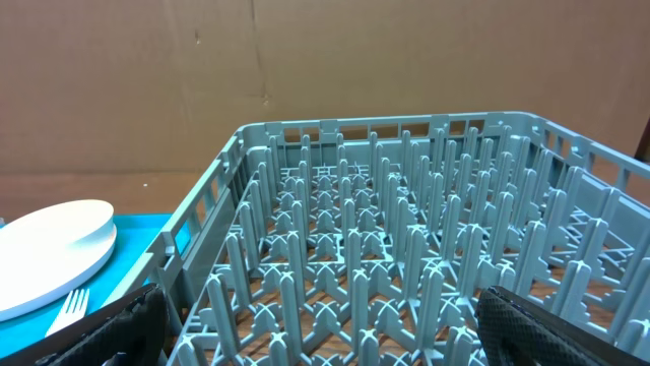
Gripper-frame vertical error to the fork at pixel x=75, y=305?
17.9 centimetres down

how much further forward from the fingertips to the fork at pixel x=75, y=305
17.4 centimetres

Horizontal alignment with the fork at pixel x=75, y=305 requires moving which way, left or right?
left

